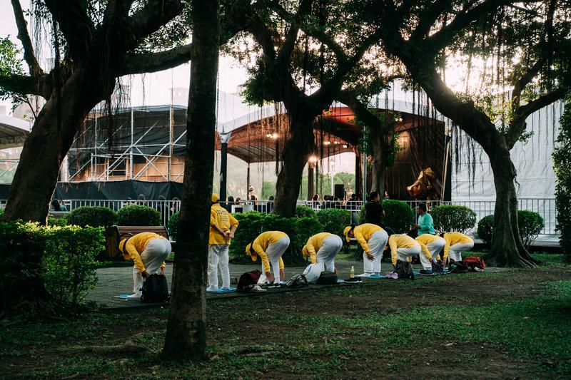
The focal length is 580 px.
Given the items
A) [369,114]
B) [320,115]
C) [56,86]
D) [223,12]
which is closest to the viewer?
[56,86]

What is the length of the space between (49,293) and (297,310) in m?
3.49

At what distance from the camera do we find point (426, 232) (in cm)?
1577

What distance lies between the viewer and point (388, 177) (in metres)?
34.1

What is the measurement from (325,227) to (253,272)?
11.7m

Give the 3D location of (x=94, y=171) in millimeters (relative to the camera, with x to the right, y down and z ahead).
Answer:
(-12005, -1167, 36469)

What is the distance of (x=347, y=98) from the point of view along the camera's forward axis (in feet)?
61.0

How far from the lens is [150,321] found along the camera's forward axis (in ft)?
24.6

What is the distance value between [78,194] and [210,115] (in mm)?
23695

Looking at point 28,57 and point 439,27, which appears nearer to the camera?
point 28,57

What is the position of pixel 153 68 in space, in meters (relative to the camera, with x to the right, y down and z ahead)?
(-2.06, -1.90, 9.08)

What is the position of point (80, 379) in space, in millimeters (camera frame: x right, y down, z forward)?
(-1672, 1547, 4727)

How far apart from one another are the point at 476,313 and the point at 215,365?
4.52 metres

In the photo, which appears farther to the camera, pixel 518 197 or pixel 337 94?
pixel 518 197

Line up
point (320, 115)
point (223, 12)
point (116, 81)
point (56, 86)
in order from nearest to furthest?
point (56, 86), point (116, 81), point (223, 12), point (320, 115)

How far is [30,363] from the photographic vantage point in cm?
530

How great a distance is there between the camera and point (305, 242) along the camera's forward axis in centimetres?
1667

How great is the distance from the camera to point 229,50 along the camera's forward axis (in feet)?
51.5

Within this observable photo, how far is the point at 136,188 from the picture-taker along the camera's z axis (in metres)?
25.8

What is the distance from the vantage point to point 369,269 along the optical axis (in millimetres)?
13477

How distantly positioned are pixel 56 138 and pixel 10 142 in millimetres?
26675

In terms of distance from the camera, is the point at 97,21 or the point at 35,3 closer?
the point at 35,3

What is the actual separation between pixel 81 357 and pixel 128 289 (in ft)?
17.8
